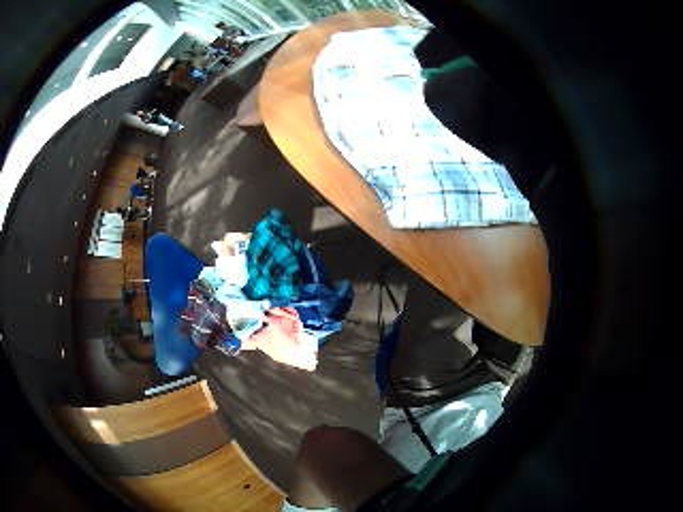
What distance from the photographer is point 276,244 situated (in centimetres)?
48.6

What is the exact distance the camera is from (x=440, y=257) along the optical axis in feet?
0.32

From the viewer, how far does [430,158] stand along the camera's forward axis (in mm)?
93
